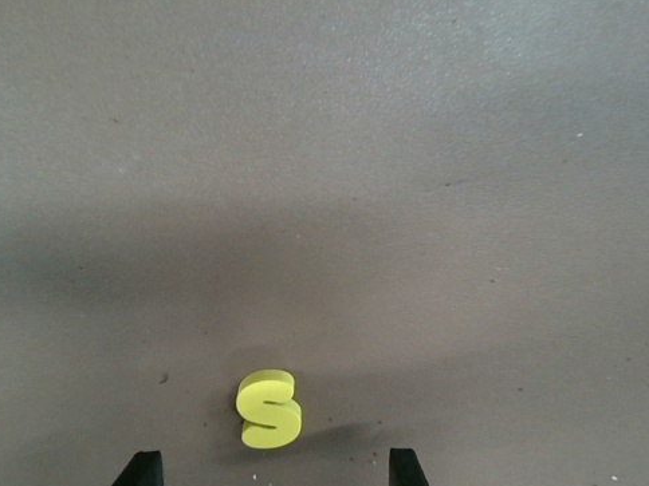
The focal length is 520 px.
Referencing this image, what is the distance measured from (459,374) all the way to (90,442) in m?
0.126

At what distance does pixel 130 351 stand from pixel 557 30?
161 millimetres

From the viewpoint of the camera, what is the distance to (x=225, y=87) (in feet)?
0.494

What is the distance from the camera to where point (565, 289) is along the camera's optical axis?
17.1 centimetres

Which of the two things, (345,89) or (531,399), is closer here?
(345,89)

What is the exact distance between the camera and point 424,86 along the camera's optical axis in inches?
6.11

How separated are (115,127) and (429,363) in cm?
12.2

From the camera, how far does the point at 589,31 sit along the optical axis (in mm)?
156

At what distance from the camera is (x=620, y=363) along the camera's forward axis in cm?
17.8

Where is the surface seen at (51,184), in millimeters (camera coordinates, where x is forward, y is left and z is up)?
(151, 80, 17)

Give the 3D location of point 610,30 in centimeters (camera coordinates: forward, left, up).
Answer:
(15.7, -8.3, 6.2)

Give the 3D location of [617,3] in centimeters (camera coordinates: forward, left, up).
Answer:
(15.5, -8.4, 6.9)

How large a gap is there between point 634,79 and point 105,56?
15.5 centimetres

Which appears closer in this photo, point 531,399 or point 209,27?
point 209,27

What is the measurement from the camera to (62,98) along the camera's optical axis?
14.7cm

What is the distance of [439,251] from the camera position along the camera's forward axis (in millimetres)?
165

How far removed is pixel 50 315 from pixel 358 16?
0.422 feet

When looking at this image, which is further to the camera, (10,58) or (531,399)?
(531,399)

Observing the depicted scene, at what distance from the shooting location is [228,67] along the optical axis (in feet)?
0.491

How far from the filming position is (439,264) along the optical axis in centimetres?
16.6

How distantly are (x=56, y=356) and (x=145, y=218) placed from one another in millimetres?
54
